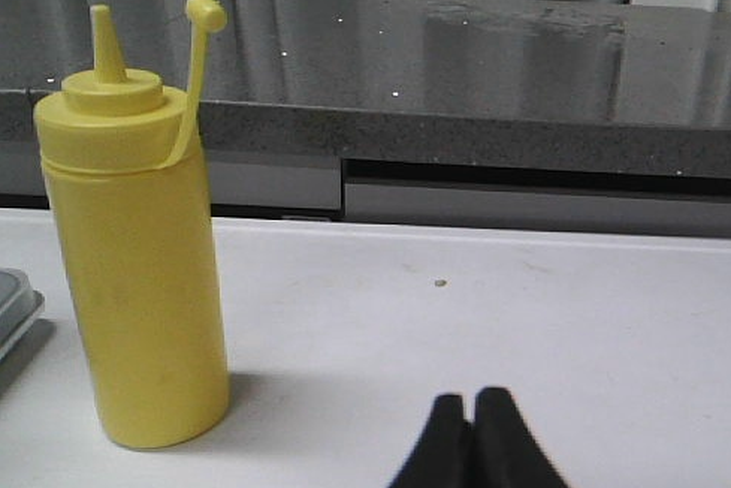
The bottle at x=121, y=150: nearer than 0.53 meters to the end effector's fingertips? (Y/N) Y
